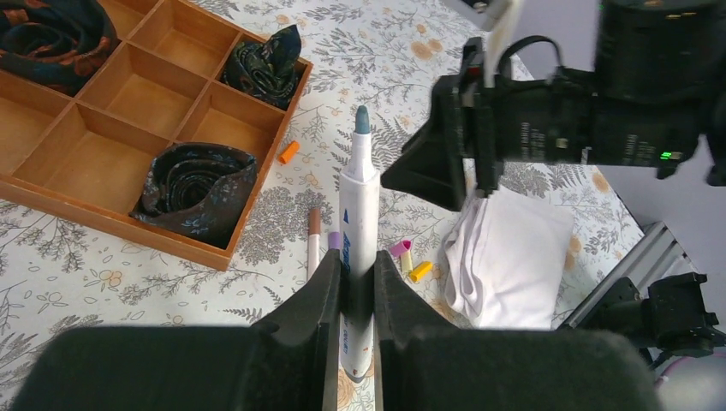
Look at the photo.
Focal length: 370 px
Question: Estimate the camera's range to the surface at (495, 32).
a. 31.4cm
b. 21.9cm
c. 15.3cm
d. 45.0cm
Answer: b

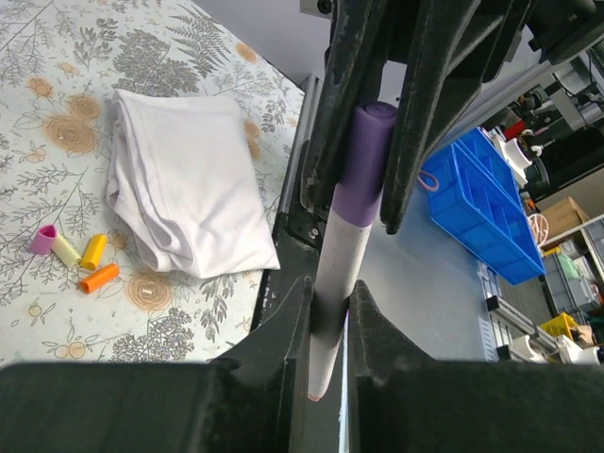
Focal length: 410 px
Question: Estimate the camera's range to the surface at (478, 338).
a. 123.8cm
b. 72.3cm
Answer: b

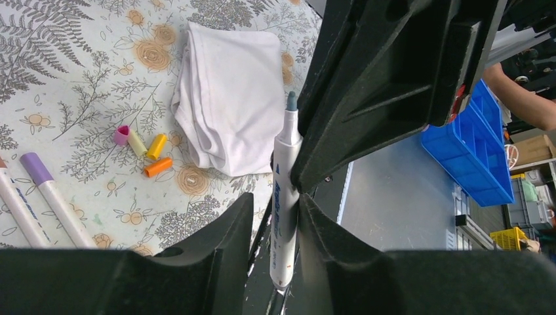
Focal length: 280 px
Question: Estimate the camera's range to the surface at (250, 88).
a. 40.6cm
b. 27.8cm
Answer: a

